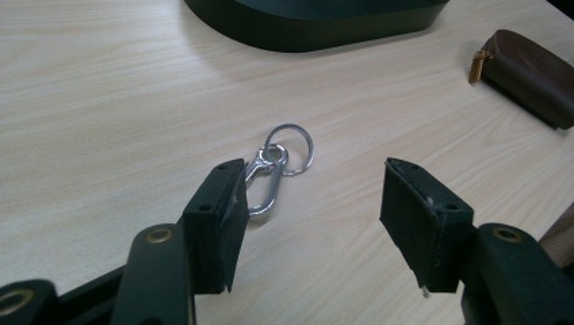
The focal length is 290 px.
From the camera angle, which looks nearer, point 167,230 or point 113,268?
point 167,230

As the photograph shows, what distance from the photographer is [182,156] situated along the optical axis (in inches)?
6.29

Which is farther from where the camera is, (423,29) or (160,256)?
(423,29)

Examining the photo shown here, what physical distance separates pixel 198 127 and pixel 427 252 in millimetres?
138

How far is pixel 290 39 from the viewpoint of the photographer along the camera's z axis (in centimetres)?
21.9

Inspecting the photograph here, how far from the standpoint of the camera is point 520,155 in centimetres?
24.3

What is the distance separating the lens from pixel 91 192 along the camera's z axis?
13.8cm

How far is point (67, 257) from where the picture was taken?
12.2cm

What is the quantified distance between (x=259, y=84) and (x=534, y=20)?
1.499ft

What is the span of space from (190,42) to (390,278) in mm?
197

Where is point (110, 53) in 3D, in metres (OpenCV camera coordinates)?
(-0.110, -0.068, 0.182)

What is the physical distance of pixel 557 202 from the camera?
22.4 cm

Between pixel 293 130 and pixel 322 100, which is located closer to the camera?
pixel 293 130

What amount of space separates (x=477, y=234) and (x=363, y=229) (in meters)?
0.101

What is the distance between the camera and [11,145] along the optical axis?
0.455 ft

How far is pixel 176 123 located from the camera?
0.169 meters

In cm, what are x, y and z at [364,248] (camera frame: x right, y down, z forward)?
(4.2, 4.7, 16.1)
